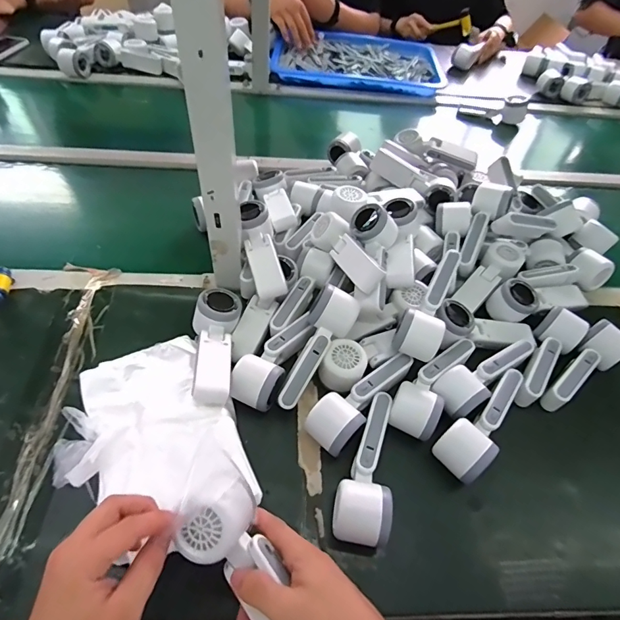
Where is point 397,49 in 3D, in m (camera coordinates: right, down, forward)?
(0.265, -0.785, 1.243)

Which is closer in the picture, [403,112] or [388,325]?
[388,325]

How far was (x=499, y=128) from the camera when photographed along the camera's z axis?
1.08 meters

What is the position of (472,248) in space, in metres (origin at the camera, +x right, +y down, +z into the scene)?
(0.259, -0.098, 0.655)

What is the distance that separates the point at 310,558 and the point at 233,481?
3.39 inches

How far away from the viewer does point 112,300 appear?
59.5 centimetres

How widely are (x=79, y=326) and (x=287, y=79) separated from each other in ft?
2.81

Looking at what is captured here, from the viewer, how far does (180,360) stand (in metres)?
0.50

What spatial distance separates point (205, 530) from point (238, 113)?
1.05 metres

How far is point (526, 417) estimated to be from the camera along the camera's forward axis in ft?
1.81

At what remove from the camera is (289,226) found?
0.68 meters

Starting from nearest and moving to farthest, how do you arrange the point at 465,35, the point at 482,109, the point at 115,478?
the point at 115,478 < the point at 482,109 < the point at 465,35

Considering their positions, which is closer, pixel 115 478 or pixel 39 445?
pixel 115 478

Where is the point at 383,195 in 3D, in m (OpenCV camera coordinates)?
(0.123, -0.192, 0.692)

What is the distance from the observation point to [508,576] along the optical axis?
43.0cm

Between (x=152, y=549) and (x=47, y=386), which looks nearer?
(x=152, y=549)

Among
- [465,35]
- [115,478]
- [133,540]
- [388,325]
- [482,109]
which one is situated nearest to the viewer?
[133,540]

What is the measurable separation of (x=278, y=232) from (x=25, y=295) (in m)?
0.39

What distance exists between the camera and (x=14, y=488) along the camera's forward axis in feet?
1.47

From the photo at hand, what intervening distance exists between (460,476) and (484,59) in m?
1.33

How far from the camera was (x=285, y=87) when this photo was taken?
3.513 feet

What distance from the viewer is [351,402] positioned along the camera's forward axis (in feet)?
1.64

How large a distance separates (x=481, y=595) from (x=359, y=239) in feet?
1.46
